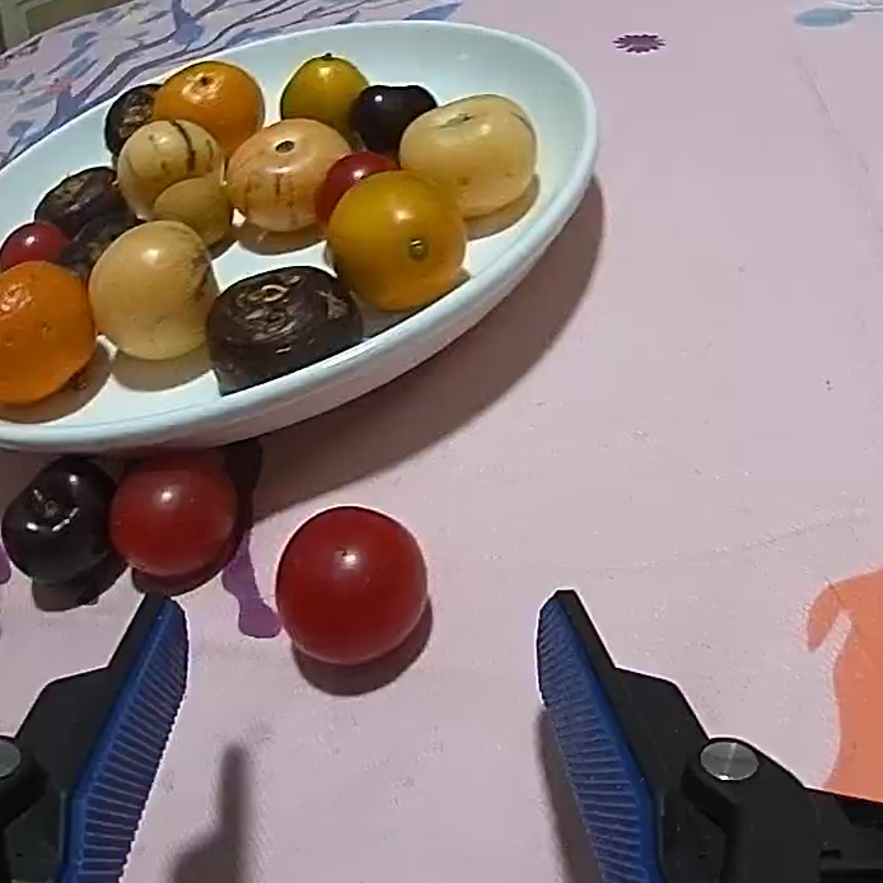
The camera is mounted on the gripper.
- To shove the small dark round fruit at pixel (x=52, y=528) toward the middle of the image, which side of it do you press on, left or right?
- Left
- Seen from the camera, which direction should I sweep my arm to get from the small dark round fruit at pixel (x=52, y=528) over to the red tomato at pixel (x=349, y=574): left or right?
- Right
